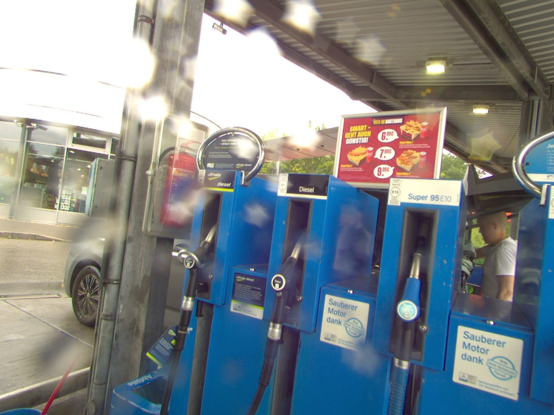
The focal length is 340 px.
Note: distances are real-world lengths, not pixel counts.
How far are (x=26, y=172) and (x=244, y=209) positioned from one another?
15211 millimetres

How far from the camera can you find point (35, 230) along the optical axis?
10640 mm

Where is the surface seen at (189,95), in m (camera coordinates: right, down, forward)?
(-0.50, -0.61, 1.98)

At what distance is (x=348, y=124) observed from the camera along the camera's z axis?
1325mm

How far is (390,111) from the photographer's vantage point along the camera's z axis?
4.51 feet

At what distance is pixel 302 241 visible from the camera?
184 centimetres

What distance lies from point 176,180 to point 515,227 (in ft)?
5.12

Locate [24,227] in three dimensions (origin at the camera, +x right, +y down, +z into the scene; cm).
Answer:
(-793, 59, 1078)

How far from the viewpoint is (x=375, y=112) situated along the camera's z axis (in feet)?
4.56

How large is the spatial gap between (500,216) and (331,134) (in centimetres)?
187

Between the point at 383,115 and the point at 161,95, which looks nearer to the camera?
the point at 383,115

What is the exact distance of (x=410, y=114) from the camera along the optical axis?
1.36 m

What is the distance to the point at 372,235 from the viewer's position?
5.26ft

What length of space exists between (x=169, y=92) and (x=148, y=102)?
0.14 m

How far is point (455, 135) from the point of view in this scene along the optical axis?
1.28 meters

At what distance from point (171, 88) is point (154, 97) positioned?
120mm

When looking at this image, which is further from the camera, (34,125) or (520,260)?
(34,125)

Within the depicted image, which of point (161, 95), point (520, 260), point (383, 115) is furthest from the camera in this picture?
point (161, 95)

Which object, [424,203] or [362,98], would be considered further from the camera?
[362,98]

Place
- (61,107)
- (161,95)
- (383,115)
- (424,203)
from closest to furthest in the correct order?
(424,203) → (383,115) → (161,95) → (61,107)

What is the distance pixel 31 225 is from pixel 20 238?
7.62 feet

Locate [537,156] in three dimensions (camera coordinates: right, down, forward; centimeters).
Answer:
(550, -103, 718)

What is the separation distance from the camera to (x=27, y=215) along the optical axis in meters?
13.0
